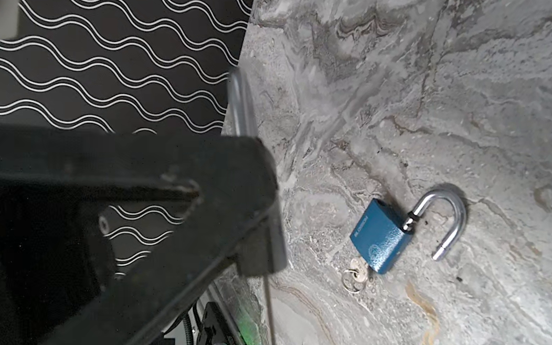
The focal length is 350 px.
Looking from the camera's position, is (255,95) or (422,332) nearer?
(422,332)

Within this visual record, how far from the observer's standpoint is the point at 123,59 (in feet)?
1.802

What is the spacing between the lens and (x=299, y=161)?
0.363 metres

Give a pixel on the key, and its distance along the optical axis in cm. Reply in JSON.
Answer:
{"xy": [361, 270], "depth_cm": 25.9}

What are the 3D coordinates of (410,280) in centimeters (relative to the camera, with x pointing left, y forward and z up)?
(-8.8, 22.6, -6.7)

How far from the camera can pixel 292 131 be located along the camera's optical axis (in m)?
0.386

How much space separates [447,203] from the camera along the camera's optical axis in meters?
0.213

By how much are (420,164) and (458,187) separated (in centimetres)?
3.2

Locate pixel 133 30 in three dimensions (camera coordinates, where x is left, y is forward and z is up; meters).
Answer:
(0.215, 0.546, 0.199)

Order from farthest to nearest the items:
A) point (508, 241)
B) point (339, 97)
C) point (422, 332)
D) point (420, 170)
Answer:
point (339, 97) > point (420, 170) > point (422, 332) > point (508, 241)

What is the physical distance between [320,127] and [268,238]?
10.76 inches

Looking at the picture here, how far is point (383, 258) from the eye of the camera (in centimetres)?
23.4

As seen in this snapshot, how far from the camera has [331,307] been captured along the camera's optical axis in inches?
11.24

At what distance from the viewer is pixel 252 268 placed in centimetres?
7.7

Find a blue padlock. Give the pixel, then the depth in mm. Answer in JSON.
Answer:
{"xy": [382, 238], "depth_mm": 235}

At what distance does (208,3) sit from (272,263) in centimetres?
58.7

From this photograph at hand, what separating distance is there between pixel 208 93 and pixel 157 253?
1.894 ft

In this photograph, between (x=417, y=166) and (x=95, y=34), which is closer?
(x=417, y=166)

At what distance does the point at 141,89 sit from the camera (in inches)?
22.48
